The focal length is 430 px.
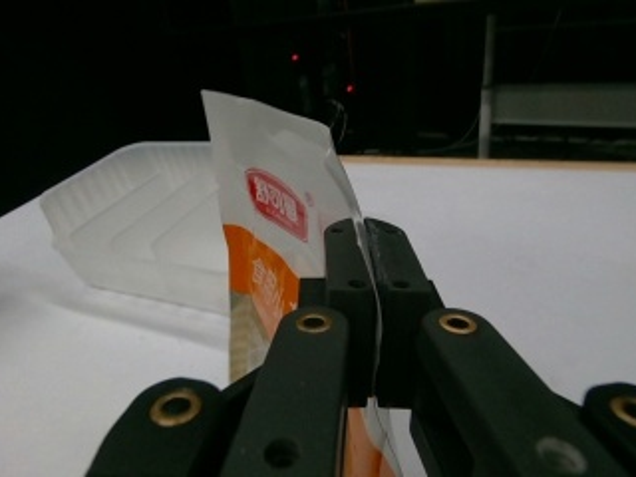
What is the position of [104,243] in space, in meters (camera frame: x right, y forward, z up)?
(-0.198, 0.402, -0.005)

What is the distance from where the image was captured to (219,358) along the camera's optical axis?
0.313 metres

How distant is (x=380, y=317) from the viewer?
0.265 feet

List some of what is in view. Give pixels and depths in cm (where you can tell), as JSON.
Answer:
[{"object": "bag", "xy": [271, 217]}, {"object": "container", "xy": [142, 239], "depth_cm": 37.5}]

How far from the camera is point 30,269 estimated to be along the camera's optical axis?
1.543 ft

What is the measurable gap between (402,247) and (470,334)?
0.031m

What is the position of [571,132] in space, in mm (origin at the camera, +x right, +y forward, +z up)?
(1089, 1831, 457)

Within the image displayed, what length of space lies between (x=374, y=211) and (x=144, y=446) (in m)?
0.409

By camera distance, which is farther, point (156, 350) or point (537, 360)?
point (156, 350)

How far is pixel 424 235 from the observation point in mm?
396

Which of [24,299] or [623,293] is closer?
[623,293]

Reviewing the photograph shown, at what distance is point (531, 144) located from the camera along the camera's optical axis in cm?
196.3

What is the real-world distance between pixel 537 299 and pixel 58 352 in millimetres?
372

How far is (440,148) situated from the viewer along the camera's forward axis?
2068mm

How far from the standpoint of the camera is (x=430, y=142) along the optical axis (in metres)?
2.079

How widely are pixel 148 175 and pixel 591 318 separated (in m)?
0.433

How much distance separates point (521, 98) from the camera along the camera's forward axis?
5.165 ft

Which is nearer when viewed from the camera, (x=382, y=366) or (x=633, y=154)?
(x=382, y=366)
